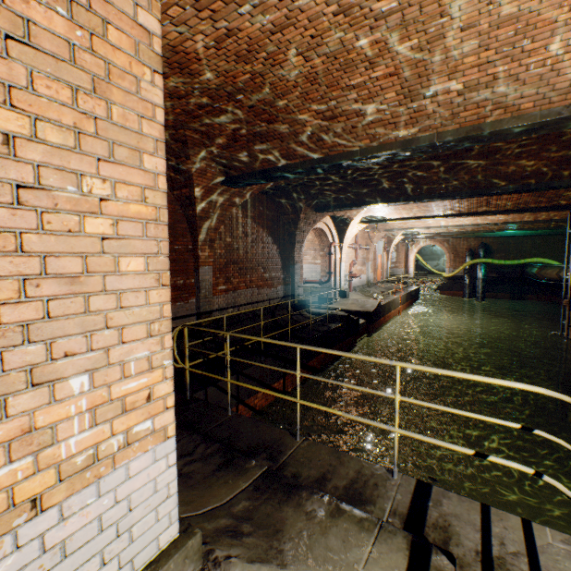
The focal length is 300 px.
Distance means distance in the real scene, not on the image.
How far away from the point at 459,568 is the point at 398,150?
533 cm

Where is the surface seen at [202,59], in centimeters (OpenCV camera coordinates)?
(-96, -262, 341)

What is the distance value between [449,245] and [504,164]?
26.4 metres

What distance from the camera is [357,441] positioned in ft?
38.1

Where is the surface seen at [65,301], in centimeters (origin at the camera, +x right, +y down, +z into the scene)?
(-97, 7, 129)

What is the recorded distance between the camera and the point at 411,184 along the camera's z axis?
8737 mm

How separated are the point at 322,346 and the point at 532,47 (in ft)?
27.1

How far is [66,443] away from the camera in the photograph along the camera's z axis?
1.33 metres

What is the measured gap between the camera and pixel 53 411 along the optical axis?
1.28m

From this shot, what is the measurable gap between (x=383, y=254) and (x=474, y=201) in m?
12.1

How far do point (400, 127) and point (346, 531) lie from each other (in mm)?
5245

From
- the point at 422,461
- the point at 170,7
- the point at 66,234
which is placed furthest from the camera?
the point at 422,461

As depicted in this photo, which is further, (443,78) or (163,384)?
(443,78)

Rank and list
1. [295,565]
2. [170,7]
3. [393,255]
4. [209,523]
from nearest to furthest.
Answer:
[295,565], [209,523], [170,7], [393,255]

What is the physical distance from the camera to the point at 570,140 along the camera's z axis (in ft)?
19.5

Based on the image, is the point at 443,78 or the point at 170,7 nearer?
the point at 170,7

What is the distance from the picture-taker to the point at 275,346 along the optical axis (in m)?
8.35

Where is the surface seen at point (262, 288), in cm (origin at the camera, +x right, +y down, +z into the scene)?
(-82, 11, 1079)

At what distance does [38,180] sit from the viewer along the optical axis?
1.20 m

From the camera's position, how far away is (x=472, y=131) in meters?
4.46

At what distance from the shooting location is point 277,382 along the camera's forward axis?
7.79 meters

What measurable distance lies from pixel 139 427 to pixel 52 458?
40 centimetres

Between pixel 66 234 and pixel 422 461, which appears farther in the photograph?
pixel 422 461
